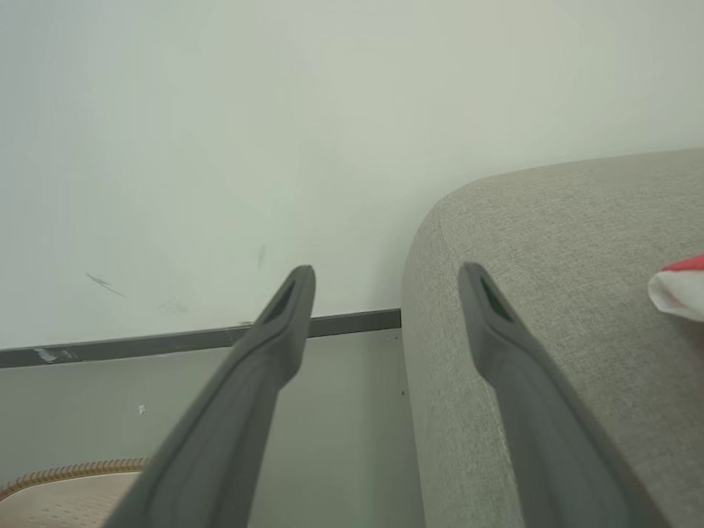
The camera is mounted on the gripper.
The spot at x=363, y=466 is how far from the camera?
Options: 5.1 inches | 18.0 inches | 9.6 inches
18.0 inches
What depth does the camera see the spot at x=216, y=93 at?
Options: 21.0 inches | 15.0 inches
15.0 inches
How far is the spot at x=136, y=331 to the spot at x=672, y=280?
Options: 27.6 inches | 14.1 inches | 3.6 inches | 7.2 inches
27.6 inches
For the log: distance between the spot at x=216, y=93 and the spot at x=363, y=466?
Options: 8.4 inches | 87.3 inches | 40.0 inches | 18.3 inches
18.3 inches
